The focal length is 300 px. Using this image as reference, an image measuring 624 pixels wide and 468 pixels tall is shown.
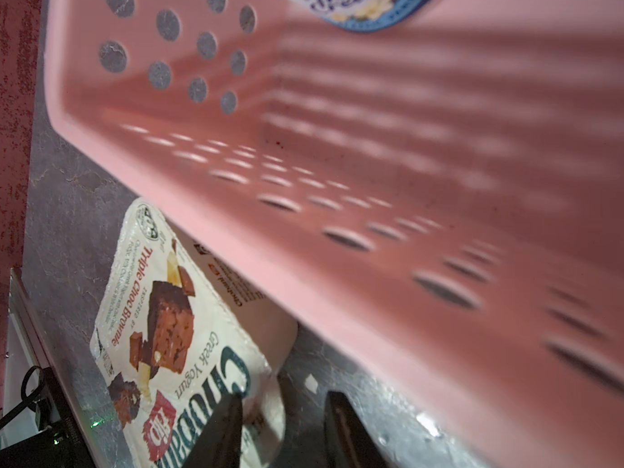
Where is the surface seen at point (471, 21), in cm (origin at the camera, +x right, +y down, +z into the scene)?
(4.7, -5.9, 9.7)

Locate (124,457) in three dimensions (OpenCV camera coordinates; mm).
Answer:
(-159, 176, 237)

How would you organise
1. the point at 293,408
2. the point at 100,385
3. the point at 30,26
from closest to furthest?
the point at 293,408
the point at 100,385
the point at 30,26

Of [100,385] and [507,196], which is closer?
[507,196]

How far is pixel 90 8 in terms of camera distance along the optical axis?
0.080 metres

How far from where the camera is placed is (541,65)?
8.9 centimetres

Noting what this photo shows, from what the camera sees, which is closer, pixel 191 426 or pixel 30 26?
pixel 191 426

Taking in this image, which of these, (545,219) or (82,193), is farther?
(82,193)

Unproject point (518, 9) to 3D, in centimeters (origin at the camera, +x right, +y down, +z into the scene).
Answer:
(5.6, -5.8, 9.1)

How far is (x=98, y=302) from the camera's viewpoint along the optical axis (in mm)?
255

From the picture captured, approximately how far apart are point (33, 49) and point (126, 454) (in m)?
0.486

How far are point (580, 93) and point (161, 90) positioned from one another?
4.81 inches

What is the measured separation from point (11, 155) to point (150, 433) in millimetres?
488

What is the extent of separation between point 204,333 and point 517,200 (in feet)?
0.358

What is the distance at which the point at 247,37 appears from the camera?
121 millimetres

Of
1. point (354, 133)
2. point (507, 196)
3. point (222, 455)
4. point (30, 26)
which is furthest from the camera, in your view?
point (30, 26)

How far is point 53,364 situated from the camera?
32.3cm

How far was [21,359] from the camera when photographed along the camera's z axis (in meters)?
0.406

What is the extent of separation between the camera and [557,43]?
0.287ft

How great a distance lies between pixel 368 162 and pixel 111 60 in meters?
0.090

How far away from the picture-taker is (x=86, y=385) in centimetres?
27.8

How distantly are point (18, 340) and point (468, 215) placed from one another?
2.019 feet

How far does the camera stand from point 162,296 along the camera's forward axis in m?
0.126
